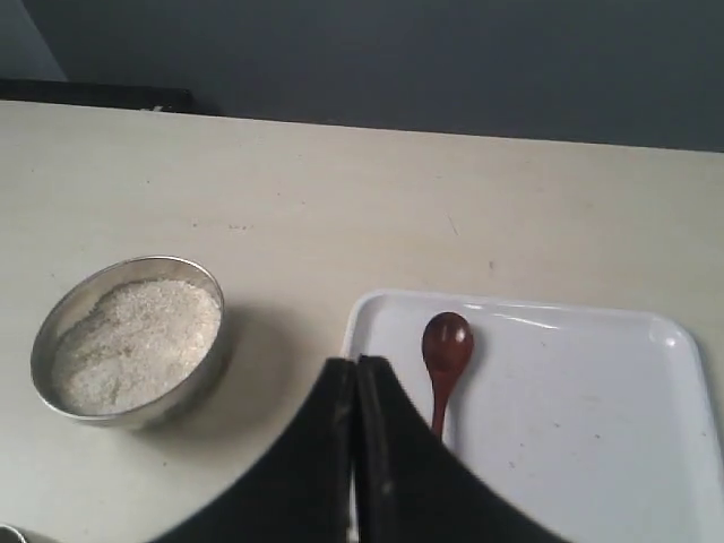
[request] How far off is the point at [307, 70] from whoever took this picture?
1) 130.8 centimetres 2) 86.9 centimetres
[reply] 2) 86.9 centimetres
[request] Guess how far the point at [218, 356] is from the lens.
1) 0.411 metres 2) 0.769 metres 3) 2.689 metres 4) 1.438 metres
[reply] 1) 0.411 metres
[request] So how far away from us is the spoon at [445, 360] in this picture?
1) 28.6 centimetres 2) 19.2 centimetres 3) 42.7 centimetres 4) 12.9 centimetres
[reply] 3) 42.7 centimetres
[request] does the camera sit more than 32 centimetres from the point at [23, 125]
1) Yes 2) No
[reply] 1) Yes
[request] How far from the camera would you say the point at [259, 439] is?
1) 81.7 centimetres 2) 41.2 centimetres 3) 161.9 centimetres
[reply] 2) 41.2 centimetres
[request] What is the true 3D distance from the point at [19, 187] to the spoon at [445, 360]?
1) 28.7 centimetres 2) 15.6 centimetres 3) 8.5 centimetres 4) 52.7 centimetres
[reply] 4) 52.7 centimetres
